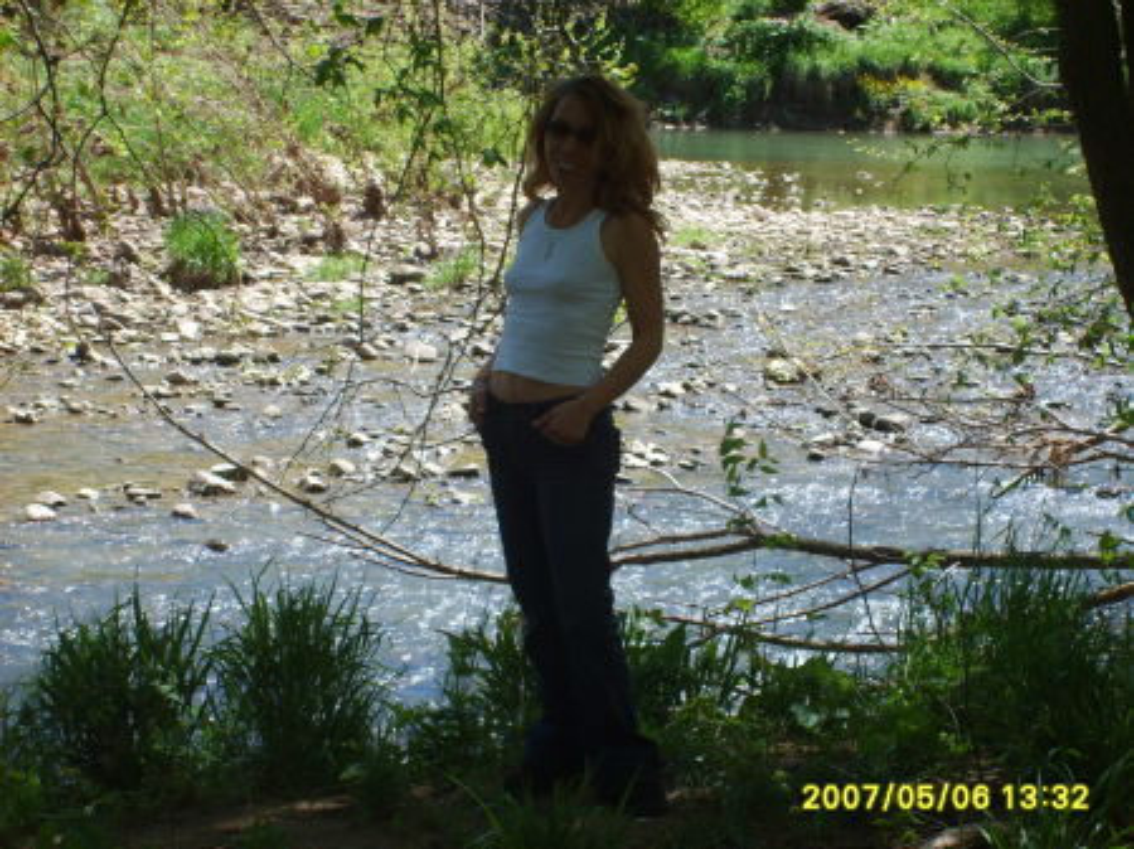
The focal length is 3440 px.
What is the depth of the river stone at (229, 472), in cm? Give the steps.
Opposite edges: (211, 467), (248, 479)
Real size: about 20.8 cm
Apparent size = sqrt((248 - 211)^2 + (479 - 467)^2) = 39 px
Distance from the camera = focal length * real size / apparent size = 3440 * 20.8 / 39 = 1834.7 cm
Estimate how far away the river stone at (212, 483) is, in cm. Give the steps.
Opposite edges: (188, 481), (236, 491)
Real size: about 26.0 cm
Apparent size = sqrt((236 - 188)^2 + (491 - 481)^2) = 49 px
Distance from the camera = focal length * real size / apparent size = 3440 * 26.0 / 49 = 1825.3 cm
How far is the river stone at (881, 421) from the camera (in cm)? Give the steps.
Opposite edges: (855, 416), (908, 422)
Real size: about 29.0 cm
Apparent size = sqrt((908 - 855)^2 + (422 - 416)^2) = 53 px
Distance from the camera = focal length * real size / apparent size = 3440 * 29.0 / 53 = 1882.3 cm
